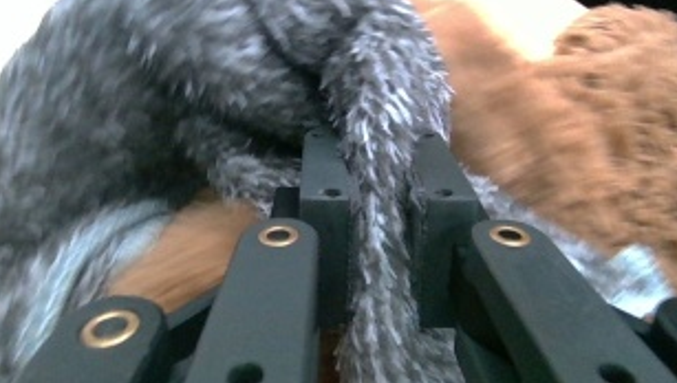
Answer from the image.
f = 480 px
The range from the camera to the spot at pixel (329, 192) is 8.7 centimetres.
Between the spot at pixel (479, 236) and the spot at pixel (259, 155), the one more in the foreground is the spot at pixel (479, 236).
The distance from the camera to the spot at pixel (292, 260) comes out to 7.1 centimetres.
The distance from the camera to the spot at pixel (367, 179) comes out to 9.1 centimetres.
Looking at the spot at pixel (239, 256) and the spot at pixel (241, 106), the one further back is the spot at pixel (241, 106).
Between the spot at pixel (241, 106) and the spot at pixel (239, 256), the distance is 4.4 centimetres.
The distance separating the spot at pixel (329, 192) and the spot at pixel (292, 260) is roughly 2.0 centimetres.
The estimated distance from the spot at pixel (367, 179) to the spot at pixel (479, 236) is 2.4 centimetres.
